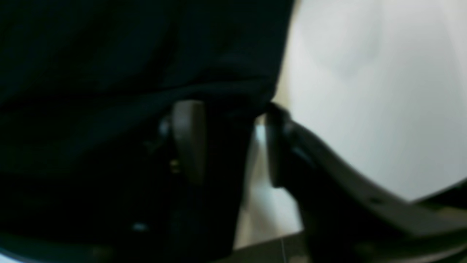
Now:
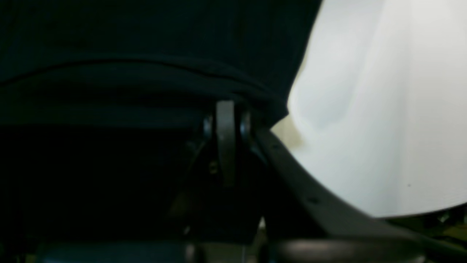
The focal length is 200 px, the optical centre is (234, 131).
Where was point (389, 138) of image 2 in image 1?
[457, 67]
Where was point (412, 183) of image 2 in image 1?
out of view
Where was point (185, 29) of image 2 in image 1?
out of view
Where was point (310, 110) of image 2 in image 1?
[333, 47]
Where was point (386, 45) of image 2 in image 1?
out of view
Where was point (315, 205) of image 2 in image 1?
on the gripper
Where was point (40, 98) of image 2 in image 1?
out of view
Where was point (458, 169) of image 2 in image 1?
out of view
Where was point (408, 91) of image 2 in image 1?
out of view
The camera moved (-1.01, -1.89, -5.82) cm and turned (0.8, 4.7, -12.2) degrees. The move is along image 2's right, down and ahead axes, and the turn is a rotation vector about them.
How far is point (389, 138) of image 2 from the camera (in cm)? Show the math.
Match in image 1: (457, 67)
Lens distortion: too large to triangulate
Estimated depth ≈ 22.0 cm
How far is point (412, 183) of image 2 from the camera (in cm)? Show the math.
Match in image 1: out of view, so can't triangulate
Estimated depth ≈ 22.9 cm
